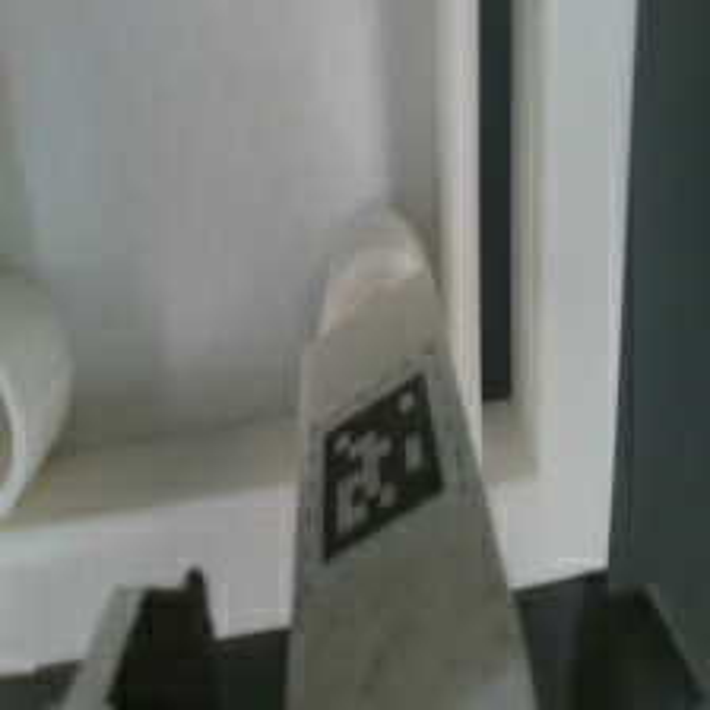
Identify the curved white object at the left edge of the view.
It is a short, hollow white cylinder, like a piece of tube.
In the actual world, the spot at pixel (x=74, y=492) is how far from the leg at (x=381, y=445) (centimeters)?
10.9
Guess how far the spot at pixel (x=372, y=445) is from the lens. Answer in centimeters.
9.2
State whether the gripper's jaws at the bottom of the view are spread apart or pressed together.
Spread apart
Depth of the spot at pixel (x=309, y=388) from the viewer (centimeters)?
11.0
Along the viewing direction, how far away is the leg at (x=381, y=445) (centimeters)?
9.1
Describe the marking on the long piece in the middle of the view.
It has a black square with a blocky white pattern inside, surrounded by a dashed line.
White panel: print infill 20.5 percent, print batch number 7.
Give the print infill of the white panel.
20.5 percent
